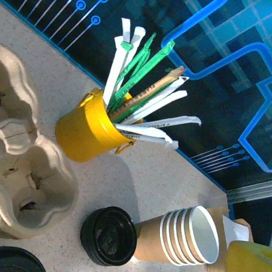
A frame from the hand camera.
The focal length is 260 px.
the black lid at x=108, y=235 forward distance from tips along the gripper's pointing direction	24.5 centimeters
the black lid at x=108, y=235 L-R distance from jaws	0.5 centimeters right
